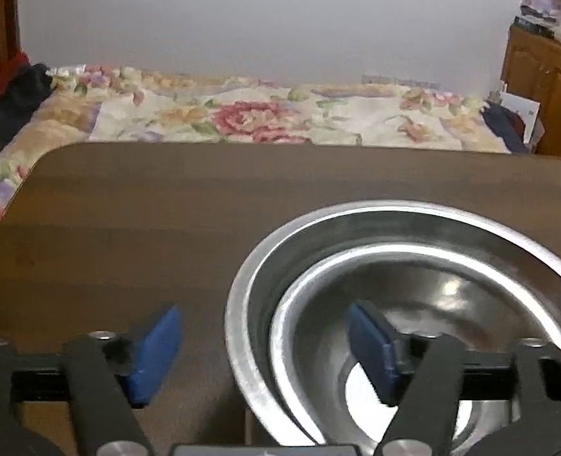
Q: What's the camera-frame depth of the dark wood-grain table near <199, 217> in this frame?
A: 367 mm.
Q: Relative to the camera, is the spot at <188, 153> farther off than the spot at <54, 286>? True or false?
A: True.
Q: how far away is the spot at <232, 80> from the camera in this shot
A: 1478 mm.
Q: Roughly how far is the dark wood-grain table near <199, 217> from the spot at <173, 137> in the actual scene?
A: 780 mm.
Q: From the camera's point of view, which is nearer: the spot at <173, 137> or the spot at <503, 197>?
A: The spot at <503, 197>.
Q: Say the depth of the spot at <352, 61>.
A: 2151 mm.
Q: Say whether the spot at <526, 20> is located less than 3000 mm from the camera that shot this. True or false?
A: True.
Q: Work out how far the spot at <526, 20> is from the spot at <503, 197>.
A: 2034 mm.
